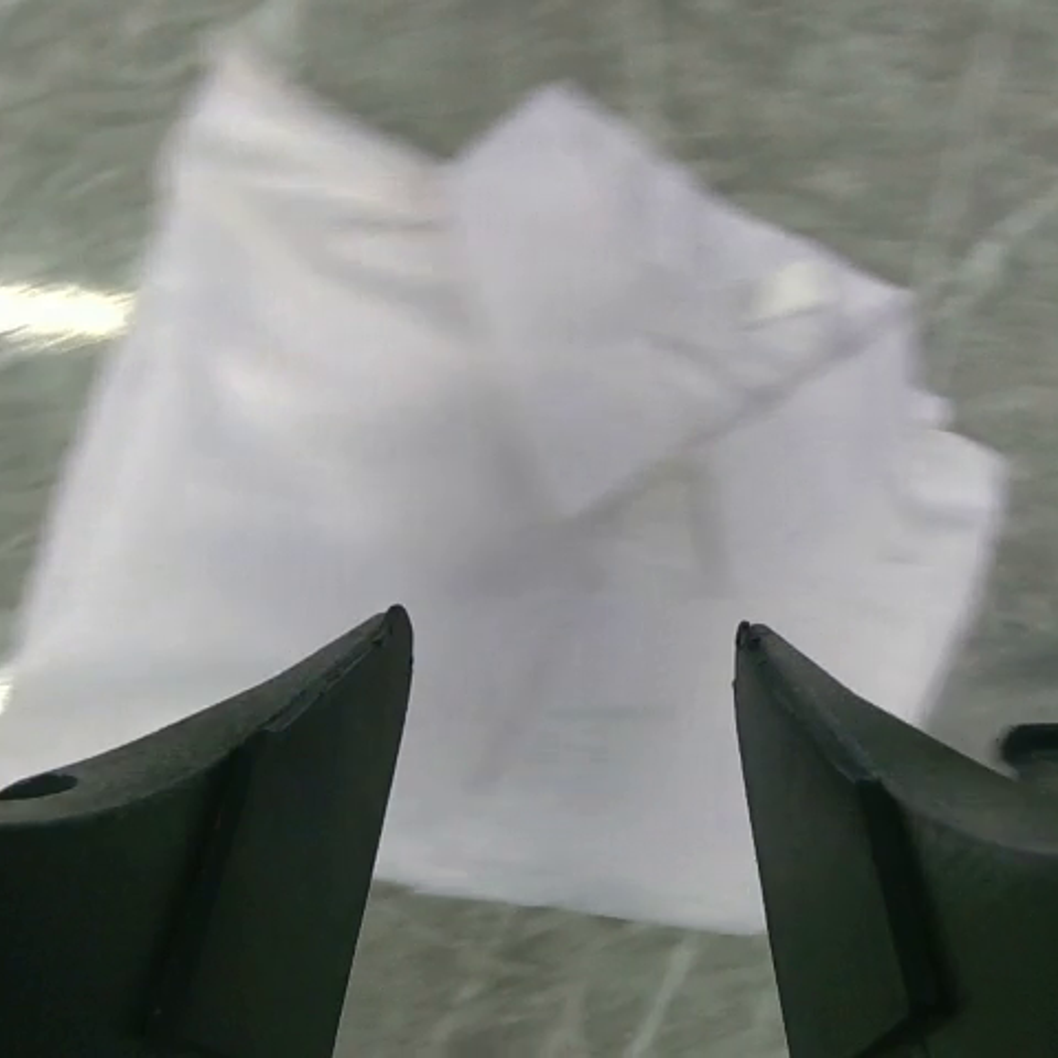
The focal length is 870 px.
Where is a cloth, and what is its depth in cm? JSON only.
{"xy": [512, 391], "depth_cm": 27.6}
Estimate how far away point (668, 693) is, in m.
0.313
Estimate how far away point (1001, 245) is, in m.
0.345
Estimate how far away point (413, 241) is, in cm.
25.7
